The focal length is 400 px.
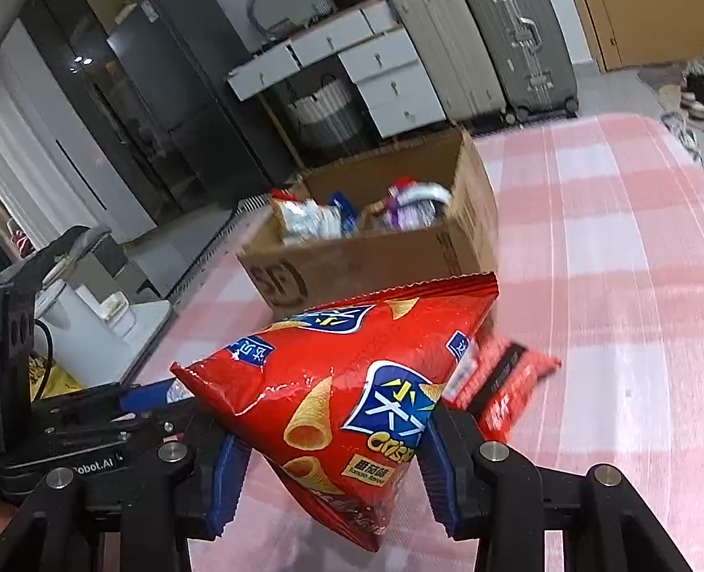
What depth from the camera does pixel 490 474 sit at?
7.1cm

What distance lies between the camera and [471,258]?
0.863ft

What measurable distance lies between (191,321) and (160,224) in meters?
3.173

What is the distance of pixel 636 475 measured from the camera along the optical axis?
0.534 feet

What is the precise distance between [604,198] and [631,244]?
81 millimetres

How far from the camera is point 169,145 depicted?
262.5 cm

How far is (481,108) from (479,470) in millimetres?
2024

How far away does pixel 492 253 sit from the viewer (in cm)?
32.4

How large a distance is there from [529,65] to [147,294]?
91.54 inches

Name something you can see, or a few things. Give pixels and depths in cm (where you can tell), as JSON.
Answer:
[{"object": "pink-and-white tablecloth", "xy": [666, 350]}, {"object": "glossy red chip bag", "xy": [346, 402], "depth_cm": 8.8}]

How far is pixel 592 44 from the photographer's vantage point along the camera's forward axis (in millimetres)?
1752

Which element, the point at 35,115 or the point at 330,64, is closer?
the point at 330,64

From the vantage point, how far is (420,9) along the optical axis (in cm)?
149.2

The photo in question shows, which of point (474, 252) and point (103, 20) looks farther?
point (103, 20)

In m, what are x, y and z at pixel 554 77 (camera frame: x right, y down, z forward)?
(0.975, -0.976, 1.500)

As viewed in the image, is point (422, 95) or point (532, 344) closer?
point (532, 344)

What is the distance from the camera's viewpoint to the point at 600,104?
1.540 metres

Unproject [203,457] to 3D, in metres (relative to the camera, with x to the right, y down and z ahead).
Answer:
(-0.032, 0.038, 0.077)
